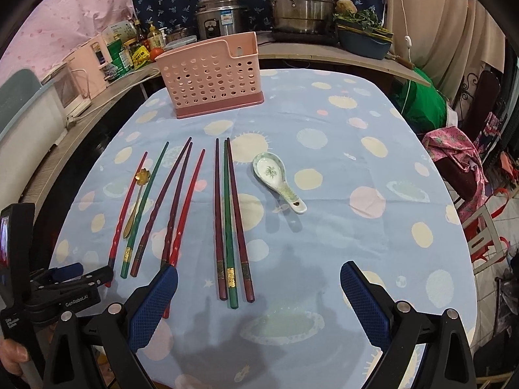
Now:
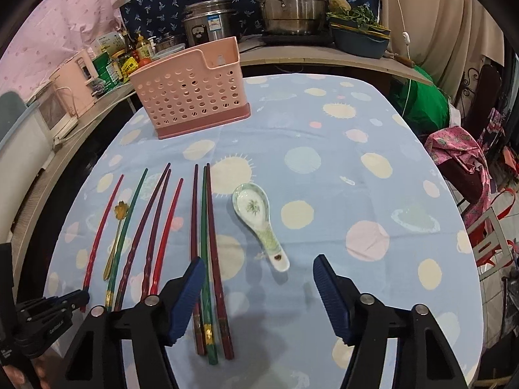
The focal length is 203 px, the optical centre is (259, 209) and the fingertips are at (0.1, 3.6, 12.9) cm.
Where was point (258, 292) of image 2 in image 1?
[276, 239]
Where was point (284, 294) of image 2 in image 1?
[300, 239]
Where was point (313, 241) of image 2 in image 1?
[322, 198]
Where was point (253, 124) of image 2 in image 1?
[267, 109]
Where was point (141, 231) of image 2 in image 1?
[164, 193]
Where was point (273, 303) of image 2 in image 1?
[291, 246]
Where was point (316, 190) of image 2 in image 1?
[324, 162]
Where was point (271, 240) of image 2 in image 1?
[289, 193]
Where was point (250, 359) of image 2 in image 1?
[270, 300]
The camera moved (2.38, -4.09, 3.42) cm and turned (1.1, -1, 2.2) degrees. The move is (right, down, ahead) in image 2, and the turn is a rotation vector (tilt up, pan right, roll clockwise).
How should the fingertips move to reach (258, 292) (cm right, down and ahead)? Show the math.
Same point in image 1: (276, 239)
Lens distortion: too large to triangulate
Depth by eye ≈ 17.2 cm
Right of the camera ≈ -0.2 cm
Down from the camera ≈ 7.5 cm
Offset = (right, down, depth) - fingertips = (-0.2, 7.5, 17.2) - (0.1, 3.6, 12.9) = (-0.3, 3.9, 4.3) cm
Between the fingers? no
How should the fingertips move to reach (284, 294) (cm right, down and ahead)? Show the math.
Same point in image 1: (300, 239)
Lens distortion: small
Corrected for the turn = (300, 239) rotated by (-1.1, 1, -2.2) degrees = (305, 241)
Shift in y = 241 - 294 = -53 px
Pixels from centre = 241 - 209 = 32 px
Depth = (focal length · move down - pixels from centre · move ahead) / shift = (203 · (-4.09) - 32 · 3.42) / (-53) = (-830.27 - 109.44) / (-53) = -939.71 / (-53) = 17.7 cm
Right of the camera ≈ 2.3 cm
Down from the camera ≈ 8.0 cm
Offset = (right, down, depth) - fingertips = (2.3, 8.0, 17.7) - (0.1, 3.6, 12.9) = (2.2, 4.4, 4.8) cm
Between the fingers? no
